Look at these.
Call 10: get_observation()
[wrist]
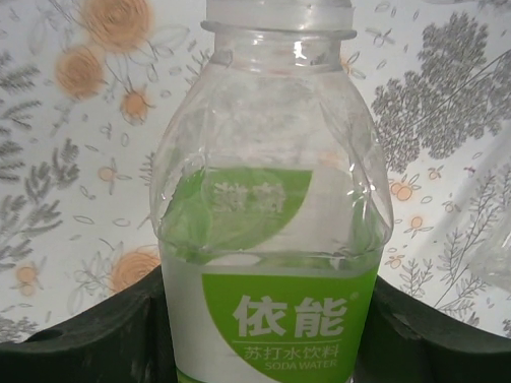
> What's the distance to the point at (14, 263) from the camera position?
around 0.268 m
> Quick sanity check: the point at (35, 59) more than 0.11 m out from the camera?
yes
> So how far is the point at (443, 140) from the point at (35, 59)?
around 0.274 m
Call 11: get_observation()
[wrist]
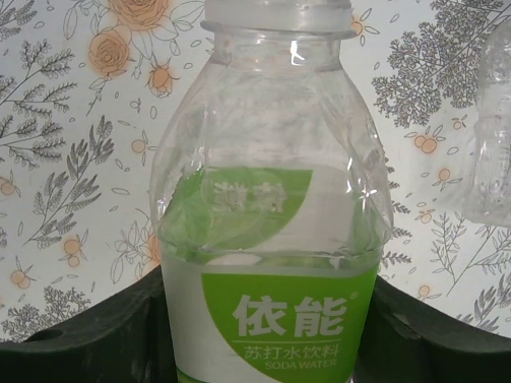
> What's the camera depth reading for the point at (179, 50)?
around 0.275 m
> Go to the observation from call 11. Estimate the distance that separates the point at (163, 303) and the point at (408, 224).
around 0.231 m
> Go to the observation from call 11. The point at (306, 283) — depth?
around 0.086 m
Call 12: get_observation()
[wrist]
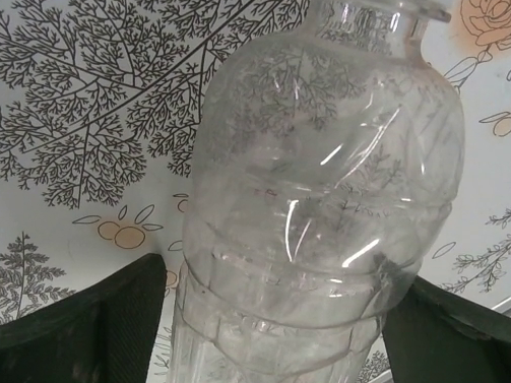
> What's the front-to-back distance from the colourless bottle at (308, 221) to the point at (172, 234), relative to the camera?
around 0.048 m
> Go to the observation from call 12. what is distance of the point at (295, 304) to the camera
around 0.104 m
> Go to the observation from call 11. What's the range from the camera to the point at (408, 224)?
around 0.290 m
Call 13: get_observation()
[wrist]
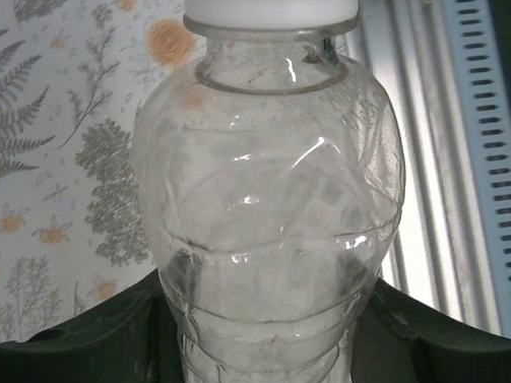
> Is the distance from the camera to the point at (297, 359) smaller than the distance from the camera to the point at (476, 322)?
yes
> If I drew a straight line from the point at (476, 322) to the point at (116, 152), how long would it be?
around 0.321 m
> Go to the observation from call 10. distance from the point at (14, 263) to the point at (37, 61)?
around 0.133 m
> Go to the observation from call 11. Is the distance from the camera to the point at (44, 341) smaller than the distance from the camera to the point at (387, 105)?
yes
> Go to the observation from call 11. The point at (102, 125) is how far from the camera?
around 0.281 m
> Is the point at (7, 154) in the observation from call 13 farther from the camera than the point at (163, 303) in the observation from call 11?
yes
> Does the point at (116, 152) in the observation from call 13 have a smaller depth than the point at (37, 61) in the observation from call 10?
no
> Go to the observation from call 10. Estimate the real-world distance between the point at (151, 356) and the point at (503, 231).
around 0.294 m
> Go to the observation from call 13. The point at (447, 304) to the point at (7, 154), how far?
around 0.377 m
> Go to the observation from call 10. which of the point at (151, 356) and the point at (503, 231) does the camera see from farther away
the point at (503, 231)
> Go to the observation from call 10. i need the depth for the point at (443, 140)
around 0.280 m
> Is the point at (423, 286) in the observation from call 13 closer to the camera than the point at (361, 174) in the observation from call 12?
no
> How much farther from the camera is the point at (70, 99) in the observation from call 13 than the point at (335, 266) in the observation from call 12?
0.236 m
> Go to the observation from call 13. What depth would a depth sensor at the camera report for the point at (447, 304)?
around 0.308 m
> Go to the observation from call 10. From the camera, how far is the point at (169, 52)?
around 0.256 m
